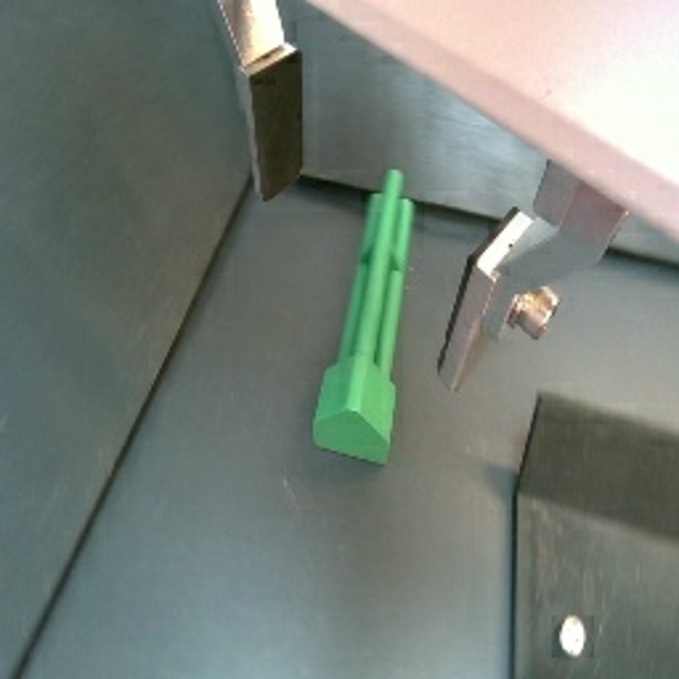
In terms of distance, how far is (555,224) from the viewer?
94 mm

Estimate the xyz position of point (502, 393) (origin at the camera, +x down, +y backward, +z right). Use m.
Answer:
(0.023, -0.243, 0.100)

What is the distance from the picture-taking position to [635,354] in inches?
9.99

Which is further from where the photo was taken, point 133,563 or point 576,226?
point 133,563

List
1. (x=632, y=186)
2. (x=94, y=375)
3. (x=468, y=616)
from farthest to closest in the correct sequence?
(x=94, y=375), (x=468, y=616), (x=632, y=186)

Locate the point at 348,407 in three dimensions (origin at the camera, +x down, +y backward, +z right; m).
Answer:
(0.023, -0.198, 0.008)

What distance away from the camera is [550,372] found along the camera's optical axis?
249mm

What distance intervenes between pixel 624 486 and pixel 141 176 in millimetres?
292

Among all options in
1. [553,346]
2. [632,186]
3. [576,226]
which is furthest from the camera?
[553,346]

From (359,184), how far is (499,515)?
194 mm

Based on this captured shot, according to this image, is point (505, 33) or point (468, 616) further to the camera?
point (468, 616)

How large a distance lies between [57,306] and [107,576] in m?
0.104

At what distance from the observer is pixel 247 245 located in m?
0.297

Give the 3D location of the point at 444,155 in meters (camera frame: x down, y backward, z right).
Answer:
(-0.100, -0.294, 0.080)

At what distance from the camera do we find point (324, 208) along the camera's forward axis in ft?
1.027

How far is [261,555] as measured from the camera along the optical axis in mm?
205

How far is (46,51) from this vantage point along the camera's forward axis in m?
0.220

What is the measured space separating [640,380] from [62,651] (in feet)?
1.067

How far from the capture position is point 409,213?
0.969 feet

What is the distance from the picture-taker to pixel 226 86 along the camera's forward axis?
0.311m

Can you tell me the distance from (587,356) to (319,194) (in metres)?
0.201

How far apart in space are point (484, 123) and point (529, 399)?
146 millimetres

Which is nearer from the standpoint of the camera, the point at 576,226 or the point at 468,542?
the point at 576,226
